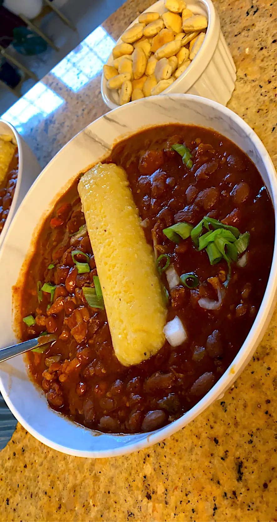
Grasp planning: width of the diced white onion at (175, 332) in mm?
Around 10 mm across.

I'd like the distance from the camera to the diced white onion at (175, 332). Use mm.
The diced white onion at (175, 332) sits about 244 mm away.

